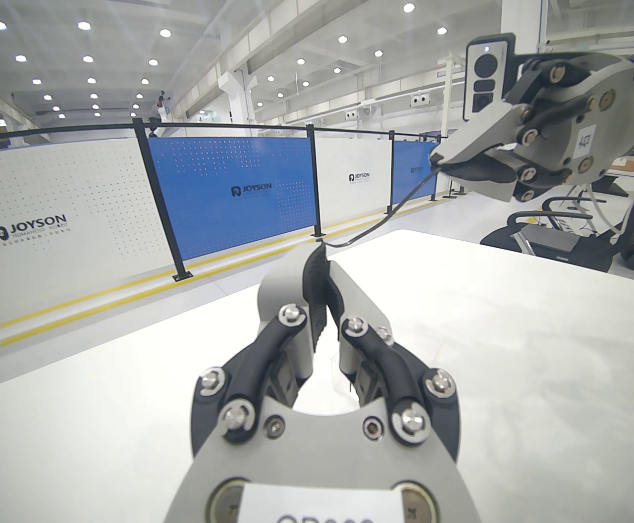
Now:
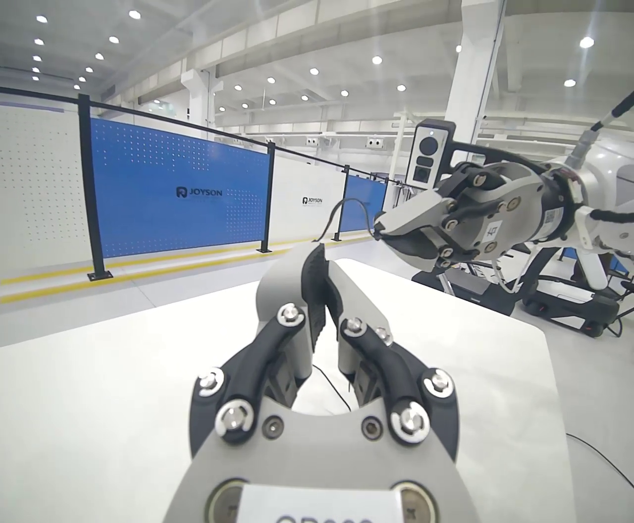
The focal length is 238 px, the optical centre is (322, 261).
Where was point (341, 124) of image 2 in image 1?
[379, 88]
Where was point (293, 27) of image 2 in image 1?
[313, 0]
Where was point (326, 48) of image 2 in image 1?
[351, 11]
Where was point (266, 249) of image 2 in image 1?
[320, 233]
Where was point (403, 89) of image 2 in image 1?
[444, 32]
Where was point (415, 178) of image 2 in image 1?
[475, 109]
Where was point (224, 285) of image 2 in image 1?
hidden
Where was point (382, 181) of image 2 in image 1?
[433, 140]
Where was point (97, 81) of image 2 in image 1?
[148, 105]
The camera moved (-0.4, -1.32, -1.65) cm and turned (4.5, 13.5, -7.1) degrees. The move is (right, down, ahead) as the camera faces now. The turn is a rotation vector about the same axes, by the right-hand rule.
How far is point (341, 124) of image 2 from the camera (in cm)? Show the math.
In image 1: (379, 88)
Lens distortion: small
Corrected for the turn = (379, 88) rotated by (-4.5, -13.5, 7.1) degrees = (339, 125)
Disparity in x = 339 - 341 = -2 px, too small to triangulate
Depth: about 552.3 cm
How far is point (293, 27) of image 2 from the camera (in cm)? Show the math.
In image 1: (313, 0)
Lens distortion: too large to triangulate
Depth: about 395.8 cm
